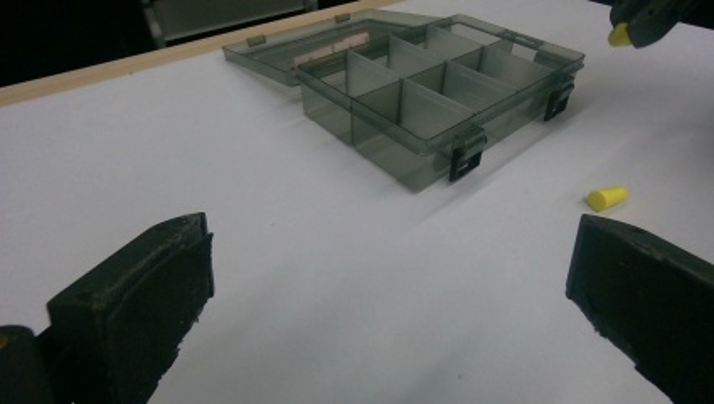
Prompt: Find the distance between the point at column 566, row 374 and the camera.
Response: 15.6 cm

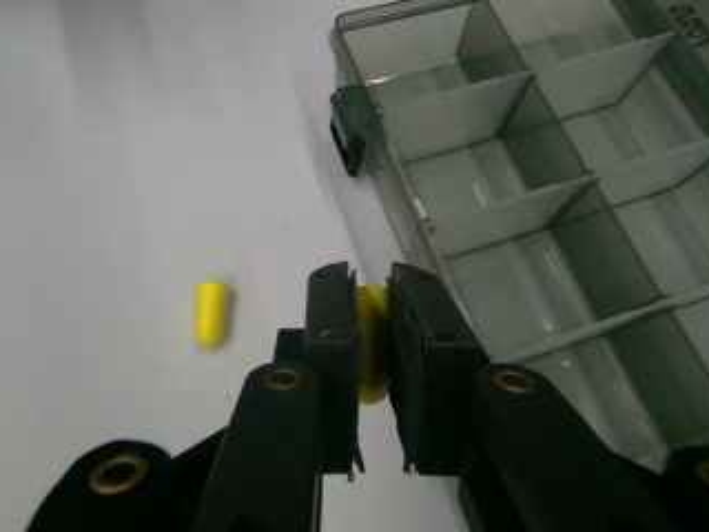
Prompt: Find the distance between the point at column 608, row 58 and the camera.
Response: 19.8 cm

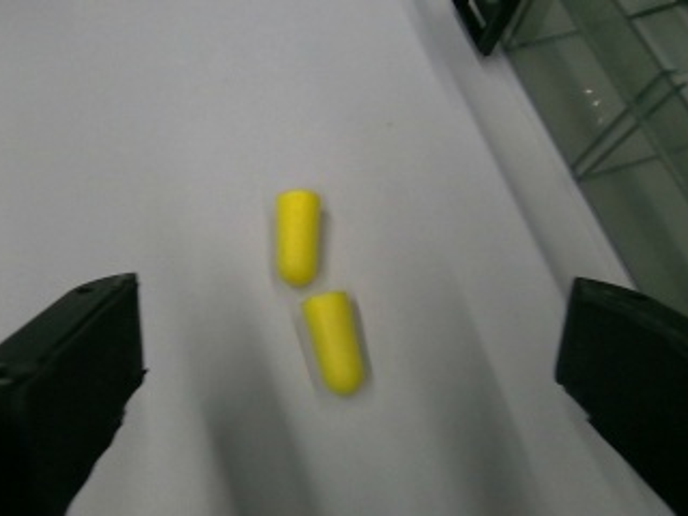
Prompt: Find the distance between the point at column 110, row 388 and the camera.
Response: 7.0 cm

